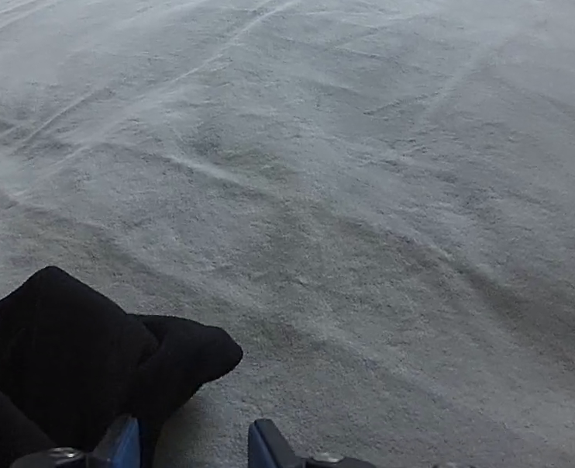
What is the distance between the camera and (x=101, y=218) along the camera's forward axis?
252 millimetres

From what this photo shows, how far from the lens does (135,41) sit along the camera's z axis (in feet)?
1.43

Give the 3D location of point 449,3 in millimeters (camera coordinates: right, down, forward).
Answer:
(153, -210, 487)

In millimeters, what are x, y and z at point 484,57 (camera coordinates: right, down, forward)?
(145, -128, 387)

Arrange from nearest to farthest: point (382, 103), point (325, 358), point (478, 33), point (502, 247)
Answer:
1. point (325, 358)
2. point (502, 247)
3. point (382, 103)
4. point (478, 33)

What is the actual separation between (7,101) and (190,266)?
0.788ft

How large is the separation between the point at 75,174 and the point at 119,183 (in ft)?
0.10

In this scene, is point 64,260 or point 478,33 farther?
point 478,33

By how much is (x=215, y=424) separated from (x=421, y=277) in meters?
0.10

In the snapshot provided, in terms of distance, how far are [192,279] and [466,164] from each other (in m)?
0.15

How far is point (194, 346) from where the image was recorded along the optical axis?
0.16 metres

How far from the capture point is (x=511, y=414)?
16.8 centimetres

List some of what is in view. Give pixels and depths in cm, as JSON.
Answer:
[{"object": "black sleeve", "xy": [45, 365], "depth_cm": 13.9}, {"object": "grey bed sheet", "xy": [339, 125], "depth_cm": 31.0}]

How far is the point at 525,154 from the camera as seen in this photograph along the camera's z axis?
0.932 ft

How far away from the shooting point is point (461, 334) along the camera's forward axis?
196 mm

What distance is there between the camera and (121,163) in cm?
28.8

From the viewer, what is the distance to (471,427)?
0.17m

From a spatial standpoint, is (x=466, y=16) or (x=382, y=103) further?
(x=466, y=16)
